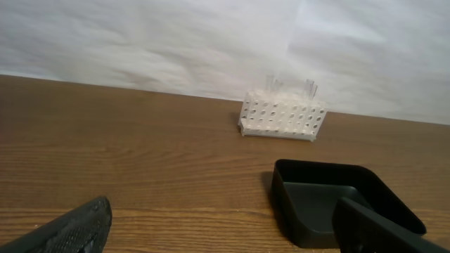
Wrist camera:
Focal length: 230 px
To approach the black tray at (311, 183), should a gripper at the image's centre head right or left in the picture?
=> right
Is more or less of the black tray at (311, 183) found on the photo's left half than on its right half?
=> less
